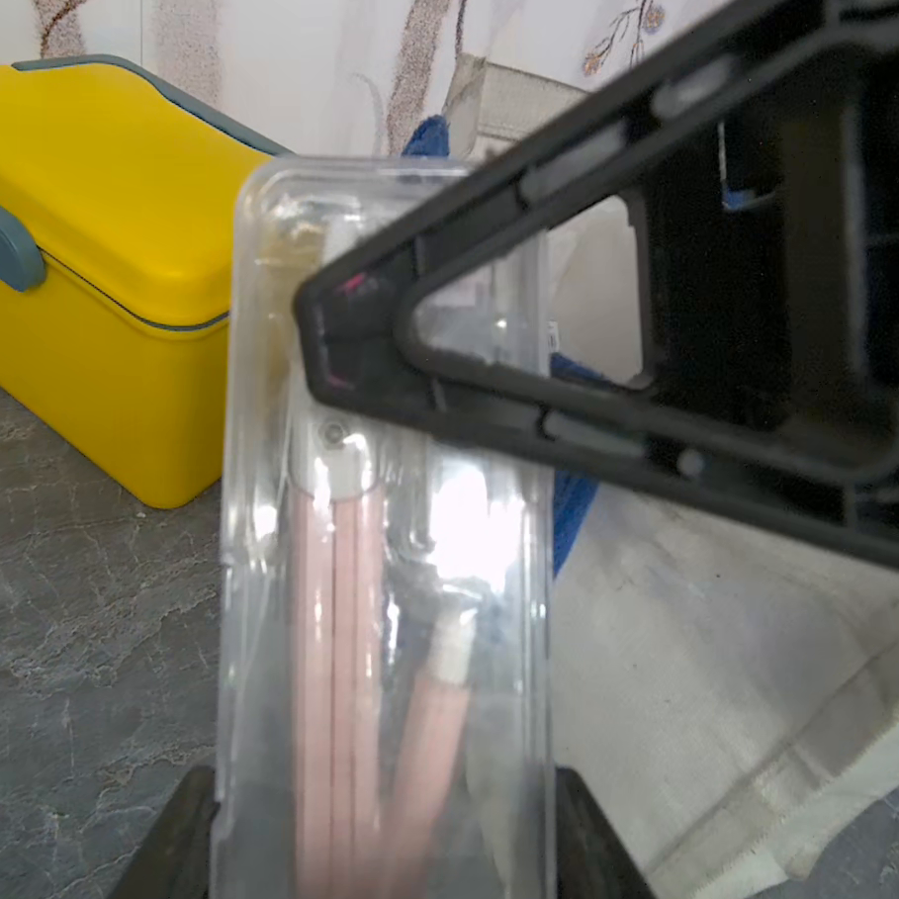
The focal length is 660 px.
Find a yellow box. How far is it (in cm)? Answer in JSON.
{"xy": [70, 165], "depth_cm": 30.8}
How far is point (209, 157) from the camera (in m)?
0.348
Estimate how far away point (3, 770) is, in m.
0.269
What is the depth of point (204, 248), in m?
0.293
